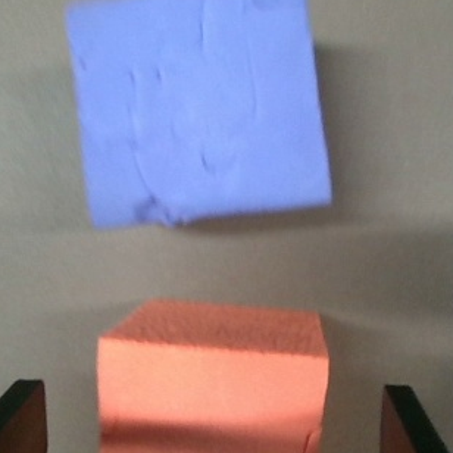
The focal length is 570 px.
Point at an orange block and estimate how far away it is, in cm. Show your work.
Pixel: (211, 390)
Edge pixels: (102, 423), (319, 429)
Size in the image = √((319 - 102)² + (429 - 423)²) = 217 px
True size ≈ 5.4 cm
Distance = focal length · true size / size in the image = 570 · 5.4 / 217 = 14.2 cm
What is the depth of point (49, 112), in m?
0.206
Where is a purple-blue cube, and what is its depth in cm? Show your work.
Pixel: (197, 100)
Edge pixels: (80, 115), (316, 85)
Size in the image = √((316 - 80)² + (115 - 85)²) = 238 px
True size ≈ 6.0 cm
Distance = focal length · true size / size in the image = 570 · 6.0 / 238 = 14.4 cm
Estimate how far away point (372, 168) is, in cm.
19.8
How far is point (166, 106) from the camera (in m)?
0.143
